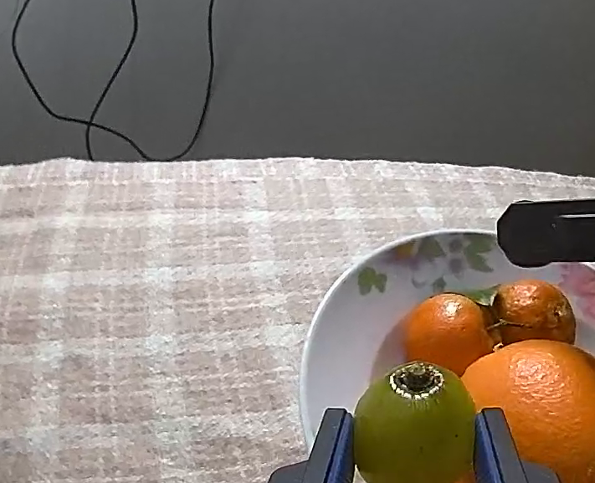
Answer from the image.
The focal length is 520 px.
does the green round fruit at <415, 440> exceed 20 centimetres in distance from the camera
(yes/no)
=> no
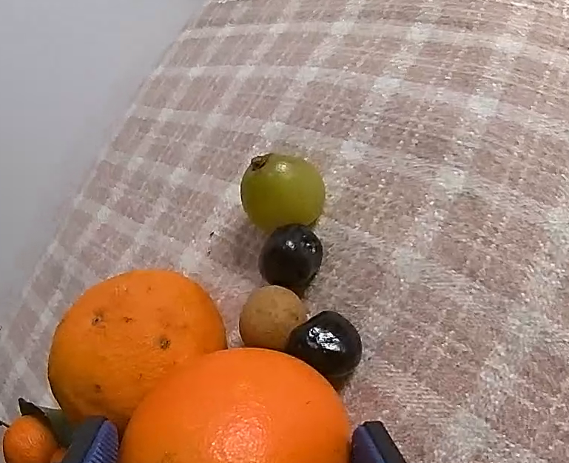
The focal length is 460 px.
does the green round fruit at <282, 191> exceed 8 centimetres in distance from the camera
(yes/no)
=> yes
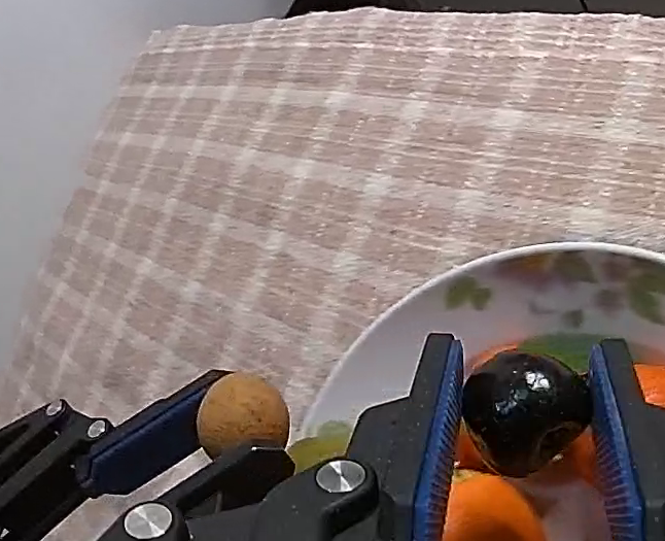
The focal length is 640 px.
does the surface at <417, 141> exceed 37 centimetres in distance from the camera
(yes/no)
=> no
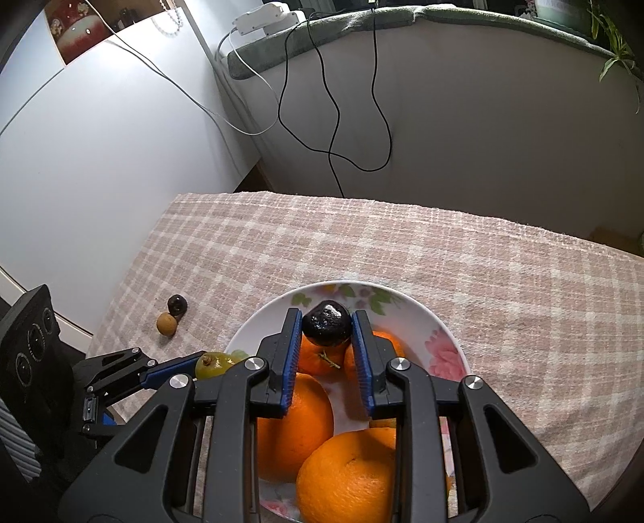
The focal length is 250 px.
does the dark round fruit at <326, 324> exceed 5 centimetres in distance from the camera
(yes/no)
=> yes
